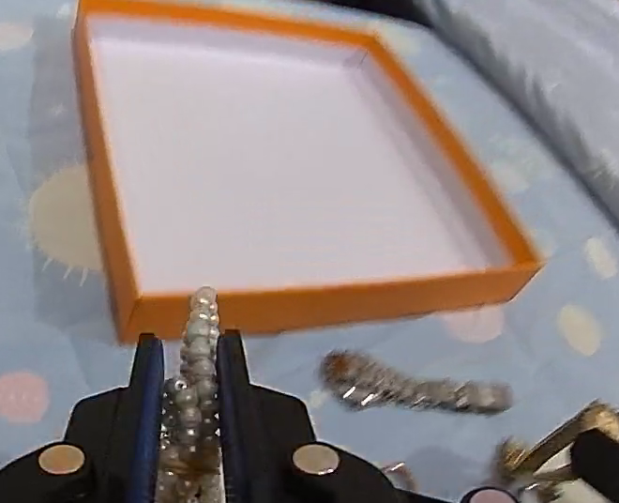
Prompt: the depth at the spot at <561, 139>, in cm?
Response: 44.3

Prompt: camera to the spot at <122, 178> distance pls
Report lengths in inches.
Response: 9.7

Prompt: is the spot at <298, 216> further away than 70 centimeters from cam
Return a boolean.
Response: false

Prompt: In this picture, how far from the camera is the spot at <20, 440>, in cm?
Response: 15.9

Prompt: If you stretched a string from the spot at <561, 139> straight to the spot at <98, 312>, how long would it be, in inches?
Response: 15.5

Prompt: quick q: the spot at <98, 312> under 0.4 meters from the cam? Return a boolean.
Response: true

